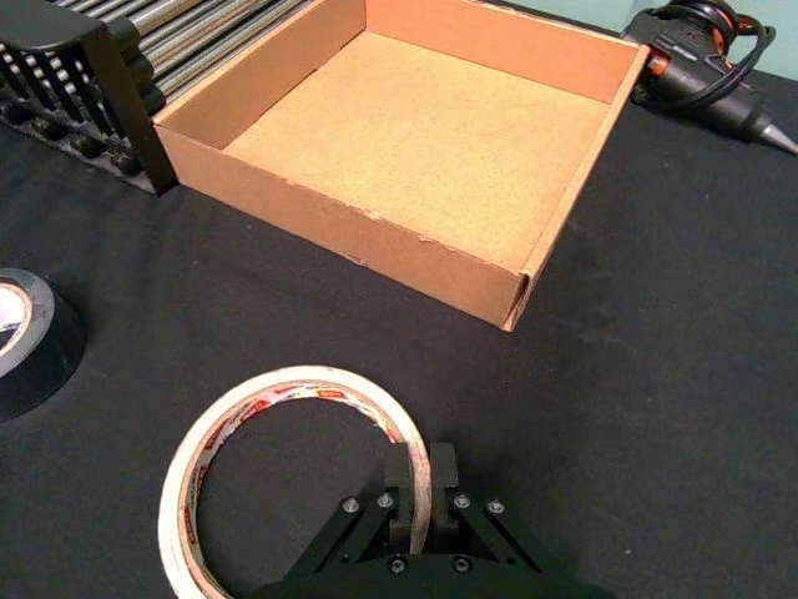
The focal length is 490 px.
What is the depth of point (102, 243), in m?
0.24
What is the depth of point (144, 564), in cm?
16.4
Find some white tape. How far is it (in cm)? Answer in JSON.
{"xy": [267, 389], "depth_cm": 19.1}
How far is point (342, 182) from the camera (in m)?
0.27
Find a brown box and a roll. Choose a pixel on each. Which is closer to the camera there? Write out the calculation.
Brown box: at (419, 136), depth ≈ 29.3 cm
Roll: at (43, 340), depth ≈ 18.7 cm
Compare the depths: 18.7 < 29.3
Closer to the camera: roll
